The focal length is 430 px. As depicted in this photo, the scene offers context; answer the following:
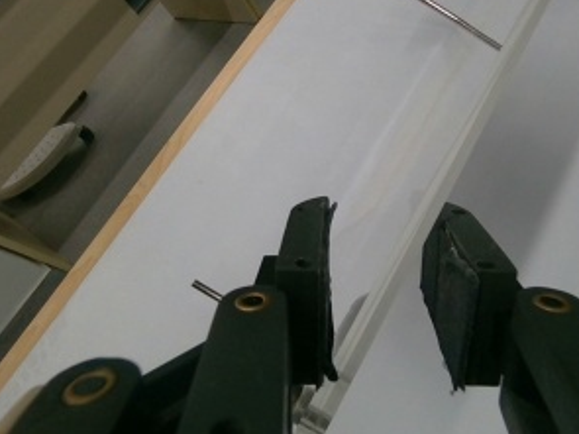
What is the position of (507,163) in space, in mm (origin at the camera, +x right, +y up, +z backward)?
(154, 37, -285)

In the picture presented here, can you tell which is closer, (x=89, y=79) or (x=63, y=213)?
(x=89, y=79)

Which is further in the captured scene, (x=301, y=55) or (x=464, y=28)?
(x=301, y=55)

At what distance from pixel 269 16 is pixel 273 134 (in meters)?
0.233

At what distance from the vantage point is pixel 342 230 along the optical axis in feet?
1.069

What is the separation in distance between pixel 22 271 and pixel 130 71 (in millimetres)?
1004

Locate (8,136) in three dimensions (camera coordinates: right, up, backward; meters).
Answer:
(-0.766, 0.222, -1.247)

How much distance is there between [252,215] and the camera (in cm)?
37.7

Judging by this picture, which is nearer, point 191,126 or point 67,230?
point 191,126

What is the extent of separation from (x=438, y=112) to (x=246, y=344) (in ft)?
1.040

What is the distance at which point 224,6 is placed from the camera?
5.615 feet

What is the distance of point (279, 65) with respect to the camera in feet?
1.515

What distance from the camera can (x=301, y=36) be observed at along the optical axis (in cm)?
47.0

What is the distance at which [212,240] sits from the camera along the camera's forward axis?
38.5 cm

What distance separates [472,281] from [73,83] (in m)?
1.465

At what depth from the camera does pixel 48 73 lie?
1.259 m

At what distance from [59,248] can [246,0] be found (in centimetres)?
111.7

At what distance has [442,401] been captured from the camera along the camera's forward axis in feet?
0.785

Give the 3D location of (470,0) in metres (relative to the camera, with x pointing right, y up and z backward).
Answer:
(0.168, 0.201, -0.377)

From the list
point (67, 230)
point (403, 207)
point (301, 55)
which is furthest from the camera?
point (67, 230)

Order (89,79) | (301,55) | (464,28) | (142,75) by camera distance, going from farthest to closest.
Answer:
(142,75), (89,79), (301,55), (464,28)

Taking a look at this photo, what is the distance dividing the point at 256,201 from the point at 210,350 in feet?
1.061

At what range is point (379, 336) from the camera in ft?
0.901
